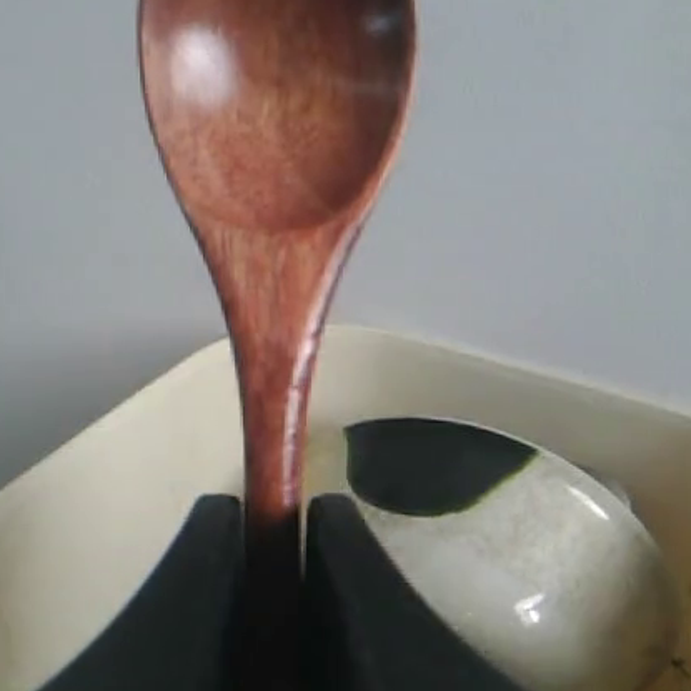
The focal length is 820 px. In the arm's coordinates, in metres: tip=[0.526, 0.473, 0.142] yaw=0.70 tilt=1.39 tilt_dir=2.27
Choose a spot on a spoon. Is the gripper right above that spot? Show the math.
Spoon: pixel (275, 94)
Going straight down, the gripper lands at: (278, 557)
Offset right in the picture ≈ -0.002 m
Offset up in the picture ≈ 0.023 m
Picture right, in the arm's axes = (cos(yaw), sin(yaw)) = (cos(0.70), sin(0.70)) = (0.765, 0.644)
Picture up, in the arm's axes = (-sin(yaw), cos(yaw)) = (-0.644, 0.765)
Move = offset right · picture right + offset up · picture up = -0.002 · (0.765, 0.644) + 0.023 · (-0.644, 0.765) = (-0.016, 0.016) m
Target = tip + move = (0.526, 0.473) + (-0.016, 0.016) = (0.510, 0.489) m
Distance to move = √((-0.016)² + 0.016²) = 0.023 m
Lined up (within 0.02 m)? 0.023 ≥ 0.02, so no
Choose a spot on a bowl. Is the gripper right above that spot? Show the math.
Bowl: pixel (523, 576)
Going straight down, the gripper lands at: (278, 557)
Offset right in the picture ≈ 0.066 m
Offset up in the picture ≈ 0.062 m, after correcting for the viewing angle (in raw pixels, the point is below the landing spot)
Picture right, in the arm's axes = (cos(yaw), sin(yaw)) = (cos(0.70), sin(0.70)) = (0.765, 0.644)
Picture up, in the arm's axes = (-sin(yaw), cos(yaw)) = (-0.644, 0.765)
Move = offset right · picture right + offset up · picture up = 0.066 · (0.765, 0.644) + 0.062 · (-0.644, 0.765) = (0.011, 0.090) m
Target = tip + move = (0.526, 0.473) + (0.011, 0.090) = (0.537, 0.563) m
Distance to move = √(0.011² + 0.090²) = 0.091 m
Lined up (within 0.02 m)? 0.091 ≥ 0.02, so no
